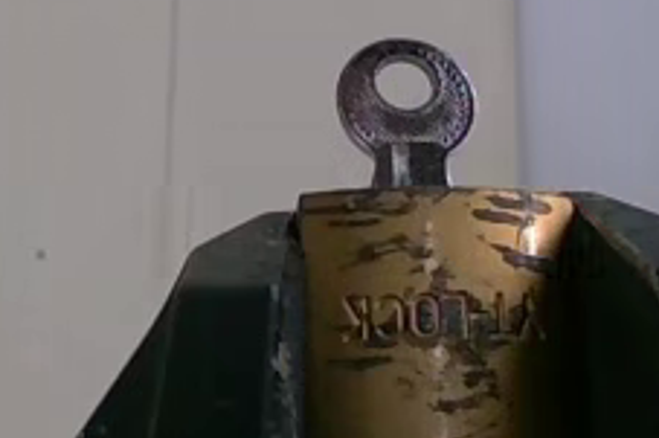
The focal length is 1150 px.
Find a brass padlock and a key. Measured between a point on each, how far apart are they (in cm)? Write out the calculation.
Brass padlock: pixel (425, 329), depth ≈ 9.1 cm
Key: pixel (407, 105), depth ≈ 11.0 cm
Difference in the image plane ≈ 1.8 cm
Depth difference = 11.0 - 9.1 = 1.9 cm
Total distance = √(difference in the image plane² + depth difference²) = √(1.8² + 1.9²) = 2.6 cm
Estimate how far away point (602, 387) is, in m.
0.09
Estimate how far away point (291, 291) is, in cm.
8.7
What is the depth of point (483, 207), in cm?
9.6
